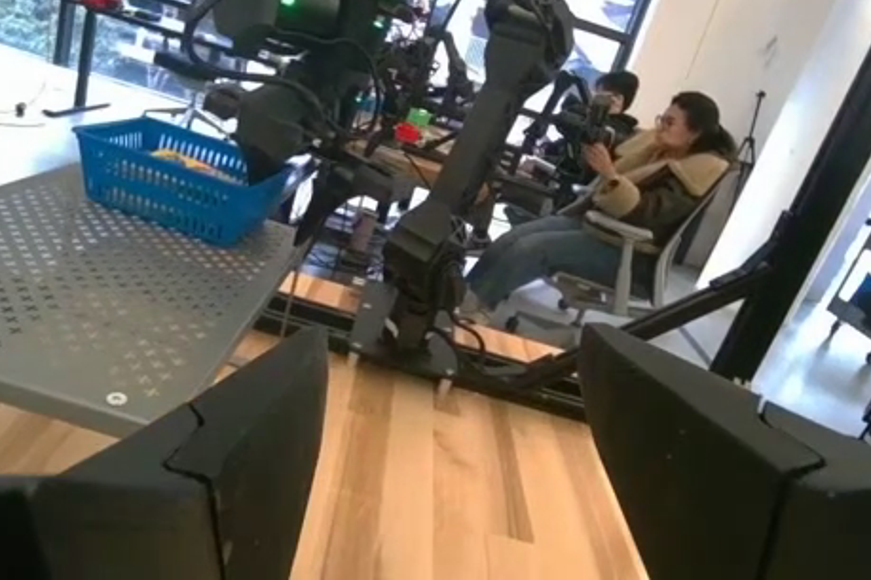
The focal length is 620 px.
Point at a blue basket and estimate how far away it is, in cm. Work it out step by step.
Pixel: (185, 199)
Endpoints: (77, 142), (270, 211)
Apparent size = √((270 - 77)² + (211 - 142)²) = 205 px
Physical size ≈ 15.9 cm
Distance = focal length × physical size / apparent size = 620 × 15.9 / 205 = 48.1 cm
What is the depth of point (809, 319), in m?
4.156
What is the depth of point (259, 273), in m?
0.466
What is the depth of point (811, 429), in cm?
6.8
